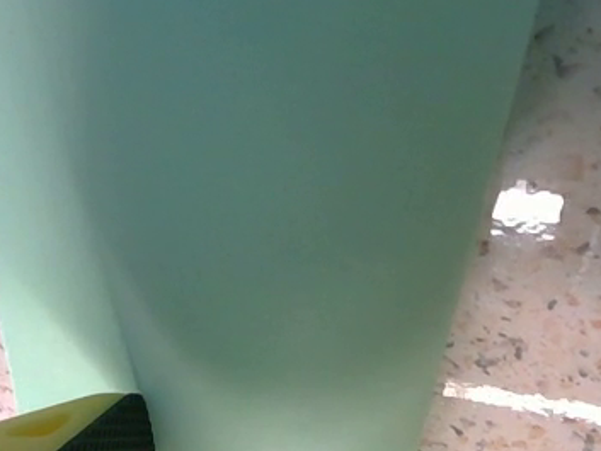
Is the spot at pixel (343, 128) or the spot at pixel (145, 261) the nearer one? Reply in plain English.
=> That would be the spot at pixel (343, 128).
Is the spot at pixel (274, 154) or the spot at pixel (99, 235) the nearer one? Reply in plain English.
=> That would be the spot at pixel (274, 154).
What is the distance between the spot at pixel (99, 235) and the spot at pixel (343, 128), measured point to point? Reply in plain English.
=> They're about 50 millimetres apart.
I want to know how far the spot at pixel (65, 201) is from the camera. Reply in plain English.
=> Estimated at 112 millimetres.
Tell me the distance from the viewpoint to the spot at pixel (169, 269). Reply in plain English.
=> I'd say 111 millimetres.
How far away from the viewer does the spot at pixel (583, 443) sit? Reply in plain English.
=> 94 millimetres or so.
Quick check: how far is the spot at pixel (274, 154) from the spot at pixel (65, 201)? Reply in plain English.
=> 40 millimetres
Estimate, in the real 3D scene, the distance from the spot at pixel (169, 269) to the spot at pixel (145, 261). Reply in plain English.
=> Looks like 4 millimetres.
